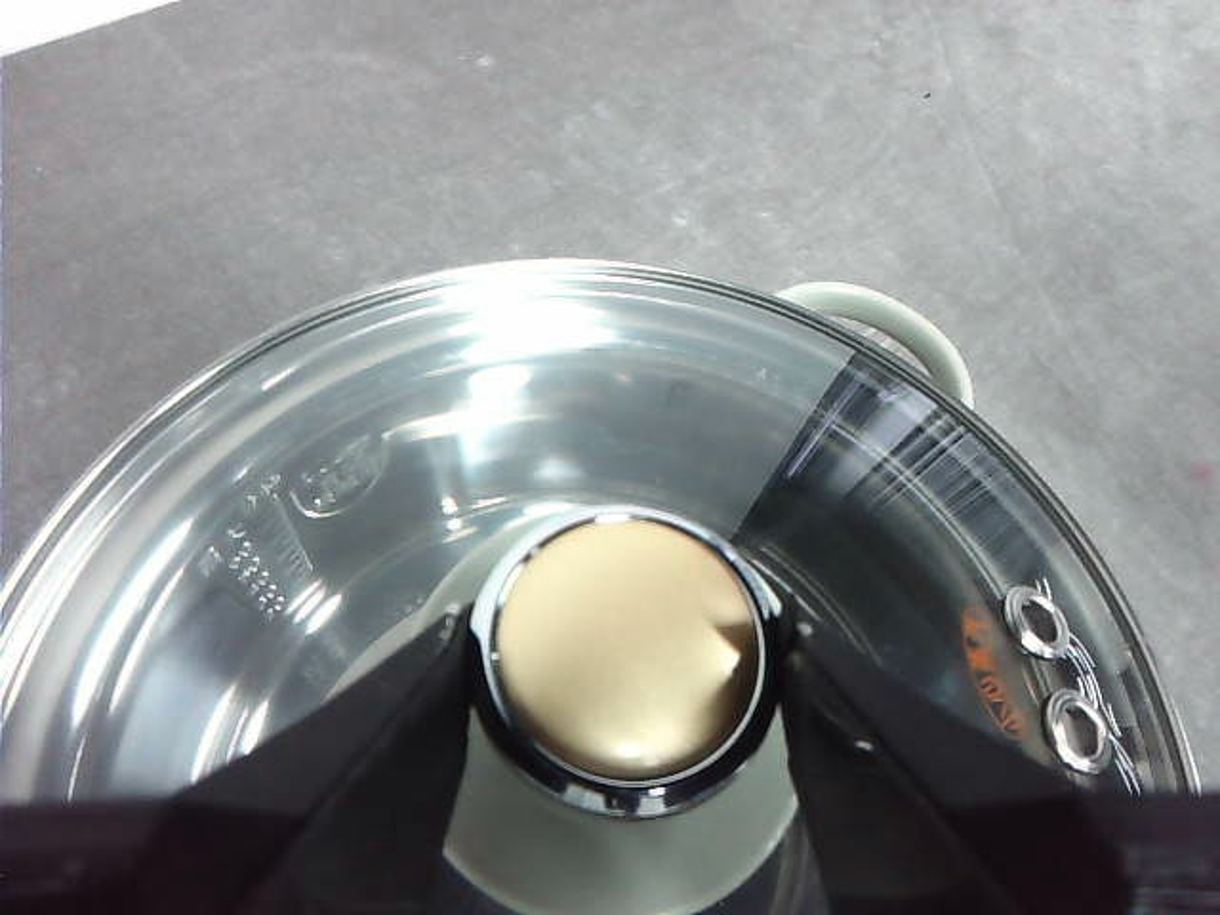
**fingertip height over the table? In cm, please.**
18.9 centimetres

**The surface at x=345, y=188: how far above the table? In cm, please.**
0.0 centimetres

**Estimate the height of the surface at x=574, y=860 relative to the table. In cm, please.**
17.6 centimetres

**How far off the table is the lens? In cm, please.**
31.7 centimetres

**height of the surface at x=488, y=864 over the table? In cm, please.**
17.2 centimetres

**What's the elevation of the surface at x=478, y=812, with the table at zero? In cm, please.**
17.7 centimetres

